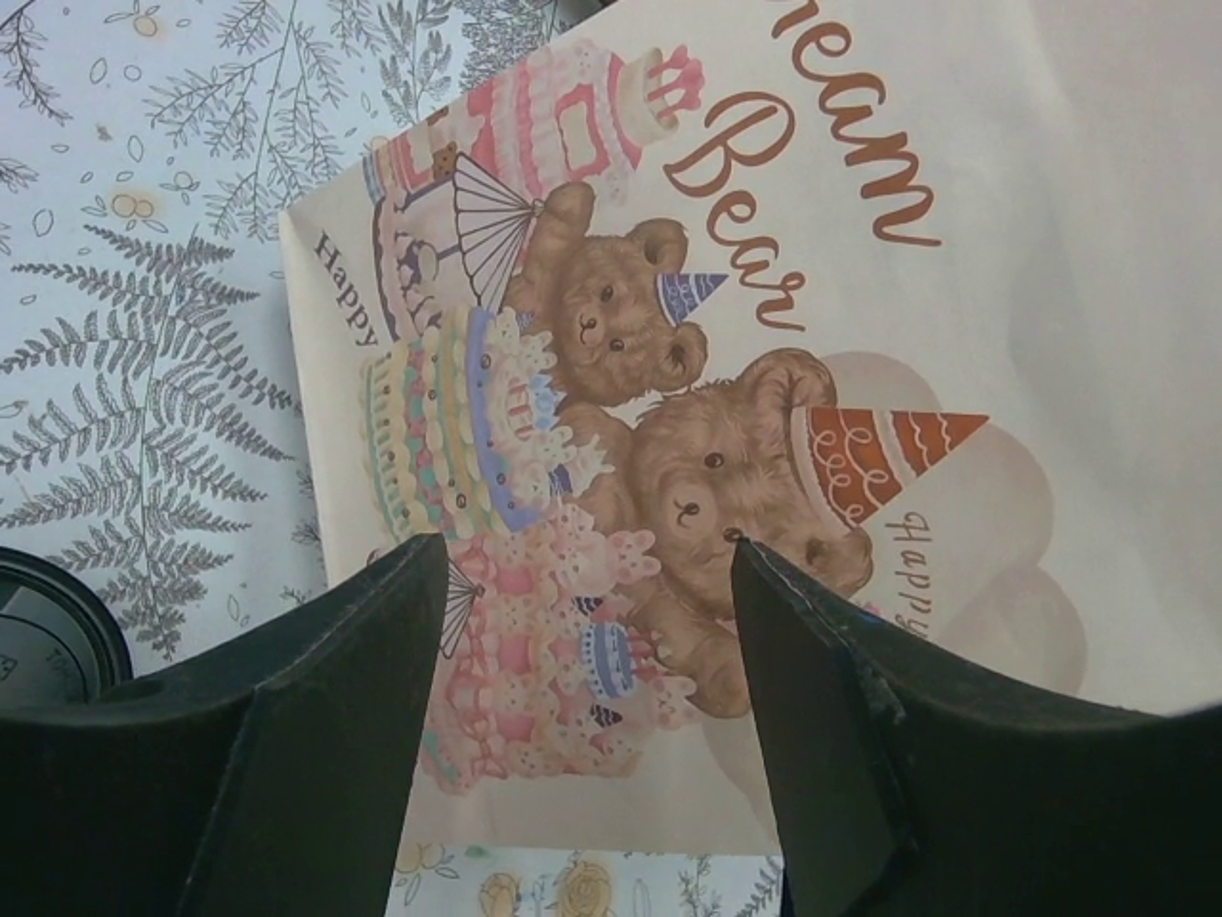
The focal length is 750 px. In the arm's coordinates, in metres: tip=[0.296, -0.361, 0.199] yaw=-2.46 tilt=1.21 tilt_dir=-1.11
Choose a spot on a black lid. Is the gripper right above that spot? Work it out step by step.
Black lid: at (62, 640)
Going straight down, the gripper lands at: (368, 613)
Offset right in the picture ≈ -0.099 m
Offset up in the picture ≈ -0.014 m
Picture right, in the arm's axes = (cos(yaw), sin(yaw)) = (cos(-2.46), sin(-2.46)) = (-0.777, -0.630)
Picture up, in the arm's axes = (-sin(yaw), cos(yaw)) = (0.630, -0.777)
Move = offset right × picture right + offset up × picture up = -0.099 × (-0.777, -0.630) + (-0.014) × (0.630, -0.777) = (0.068, 0.073) m
Goal = tip + move = (0.296, -0.361) + (0.068, 0.073) = (0.364, -0.288) m
Length of the move = √(0.068² + 0.073²) = 0.100 m
Lined up (within 0.02 m)? 0.100 ≥ 0.02, so no
